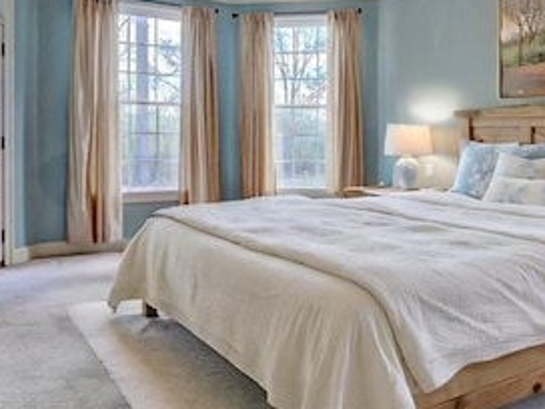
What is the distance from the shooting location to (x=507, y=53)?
4.55 metres

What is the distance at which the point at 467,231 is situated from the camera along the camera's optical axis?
2.73 metres

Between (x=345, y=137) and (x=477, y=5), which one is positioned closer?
(x=477, y=5)

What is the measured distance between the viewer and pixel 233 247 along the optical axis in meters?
2.84

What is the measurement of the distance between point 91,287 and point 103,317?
0.86 metres

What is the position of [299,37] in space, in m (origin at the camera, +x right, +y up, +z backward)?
(0.31, 1.85, -6.47)

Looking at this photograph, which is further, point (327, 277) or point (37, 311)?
point (37, 311)

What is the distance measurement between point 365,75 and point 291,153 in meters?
1.19

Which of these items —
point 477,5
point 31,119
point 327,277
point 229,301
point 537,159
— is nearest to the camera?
point 327,277

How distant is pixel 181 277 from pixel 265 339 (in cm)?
97

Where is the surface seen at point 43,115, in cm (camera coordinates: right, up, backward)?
(-206, 85, -586)

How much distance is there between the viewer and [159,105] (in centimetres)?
635

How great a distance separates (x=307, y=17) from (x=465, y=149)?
272 centimetres

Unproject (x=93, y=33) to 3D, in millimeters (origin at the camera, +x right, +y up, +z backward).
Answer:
(-1644, 1631, -5826)

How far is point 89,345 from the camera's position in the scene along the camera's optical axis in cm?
350

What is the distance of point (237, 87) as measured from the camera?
6485mm

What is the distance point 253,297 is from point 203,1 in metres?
4.72

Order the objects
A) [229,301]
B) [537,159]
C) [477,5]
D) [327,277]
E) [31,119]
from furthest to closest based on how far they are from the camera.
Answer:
[31,119] → [477,5] → [537,159] → [229,301] → [327,277]

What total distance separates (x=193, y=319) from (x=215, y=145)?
366cm

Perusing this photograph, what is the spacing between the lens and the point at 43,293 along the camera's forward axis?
182 inches

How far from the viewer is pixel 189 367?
10.0ft

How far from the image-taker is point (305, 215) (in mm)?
3458

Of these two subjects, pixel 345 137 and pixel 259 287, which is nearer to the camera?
pixel 259 287
